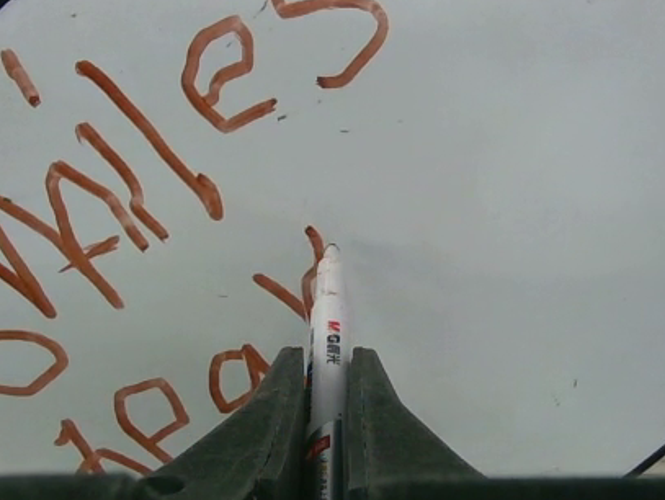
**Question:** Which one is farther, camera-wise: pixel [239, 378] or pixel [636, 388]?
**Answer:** pixel [636, 388]

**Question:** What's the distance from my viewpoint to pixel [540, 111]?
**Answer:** ~195mm

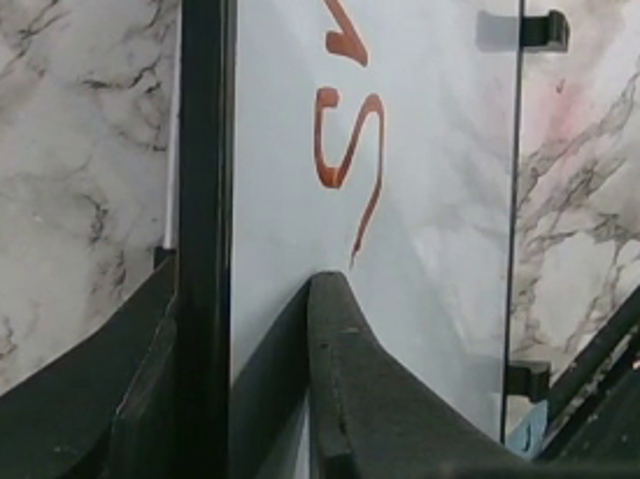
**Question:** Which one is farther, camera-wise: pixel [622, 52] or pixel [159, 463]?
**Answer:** pixel [622, 52]

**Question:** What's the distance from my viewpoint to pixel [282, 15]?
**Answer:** ~125mm

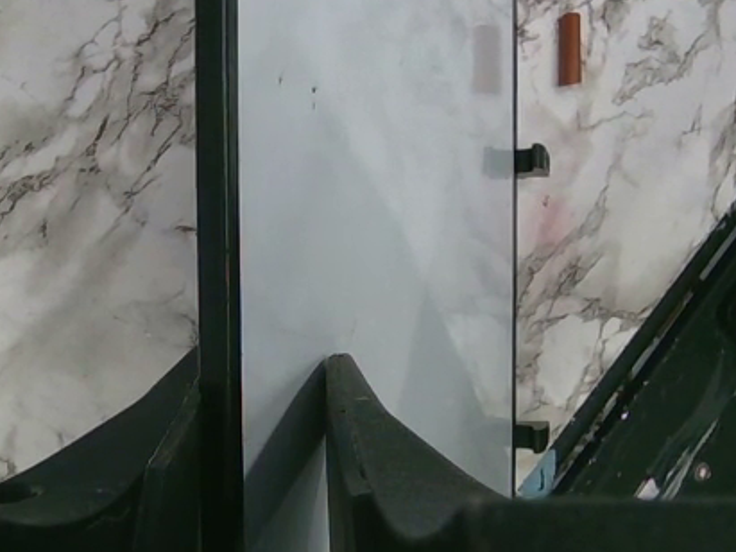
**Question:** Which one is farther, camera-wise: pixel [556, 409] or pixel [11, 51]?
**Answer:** pixel [556, 409]

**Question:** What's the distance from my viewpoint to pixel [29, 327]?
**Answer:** ~297mm

